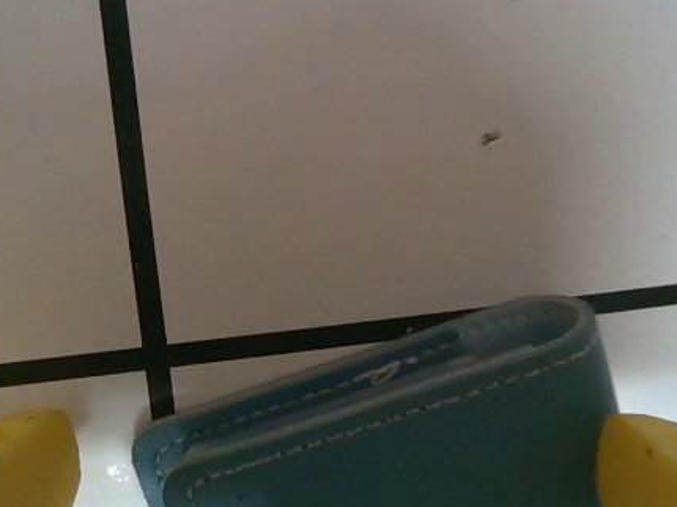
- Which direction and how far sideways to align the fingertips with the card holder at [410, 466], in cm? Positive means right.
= 1.0
